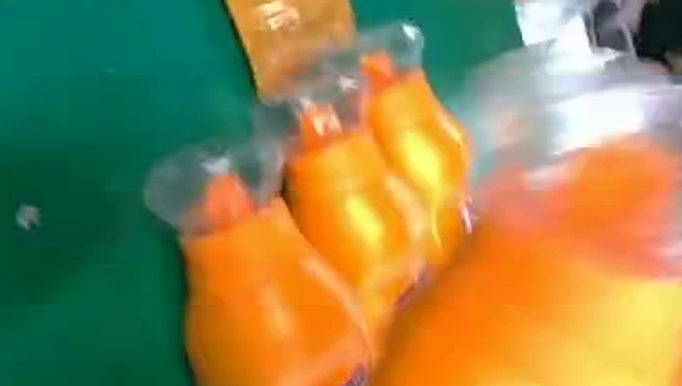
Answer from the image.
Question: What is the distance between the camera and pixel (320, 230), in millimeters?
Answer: Roughly 384 mm from the viewpoint.

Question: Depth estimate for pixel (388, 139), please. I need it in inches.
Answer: I'd say 17 in.

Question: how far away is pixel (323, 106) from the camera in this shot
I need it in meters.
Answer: Close to 0.39 m.

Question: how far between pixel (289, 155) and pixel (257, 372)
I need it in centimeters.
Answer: 11 cm or so.

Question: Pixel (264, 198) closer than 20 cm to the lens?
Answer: No

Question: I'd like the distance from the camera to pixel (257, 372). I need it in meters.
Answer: Looks like 0.32 m.

